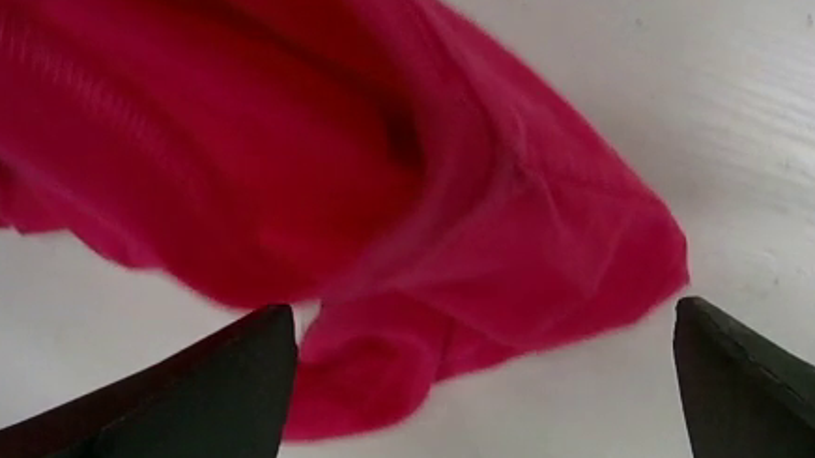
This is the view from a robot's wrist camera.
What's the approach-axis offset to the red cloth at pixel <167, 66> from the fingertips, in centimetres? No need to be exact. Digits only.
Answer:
3
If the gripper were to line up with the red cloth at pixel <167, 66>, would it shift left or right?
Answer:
left
